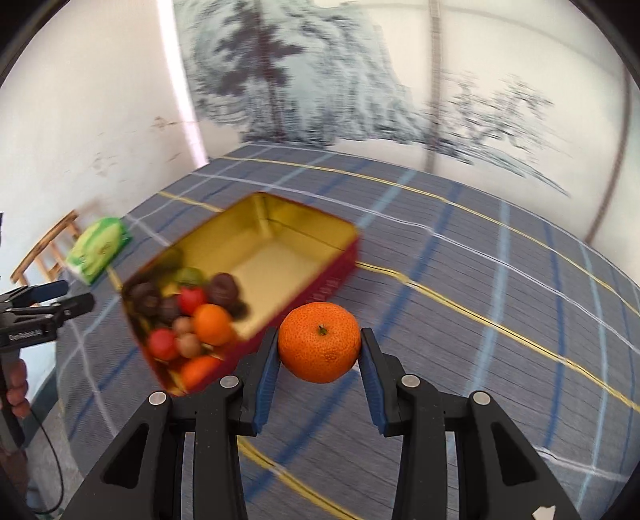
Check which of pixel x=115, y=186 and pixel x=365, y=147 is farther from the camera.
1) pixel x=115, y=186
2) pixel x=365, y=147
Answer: 1
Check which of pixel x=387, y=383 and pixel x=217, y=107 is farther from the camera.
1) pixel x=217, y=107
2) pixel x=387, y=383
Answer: 1
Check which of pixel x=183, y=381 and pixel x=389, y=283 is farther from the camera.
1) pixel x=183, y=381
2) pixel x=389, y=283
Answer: 2
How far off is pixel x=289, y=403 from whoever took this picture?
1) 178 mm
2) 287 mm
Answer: 1
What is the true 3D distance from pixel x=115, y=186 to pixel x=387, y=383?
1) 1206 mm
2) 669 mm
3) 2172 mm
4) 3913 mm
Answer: 1
